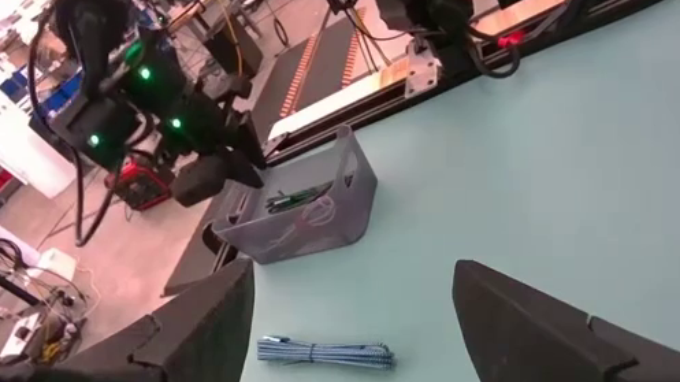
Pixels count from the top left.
Report the depth value at pixel (617,319). Answer in a sentence. Answer: That's 315 mm.
Is pixel (70,264) less than 1500 mm from the camera? Answer: no
Less than 1300 mm between the lens and pixel (580,29)? Answer: yes
What's the depth to pixel (472,217)? Answer in a sentence. Answer: It's 454 mm away.
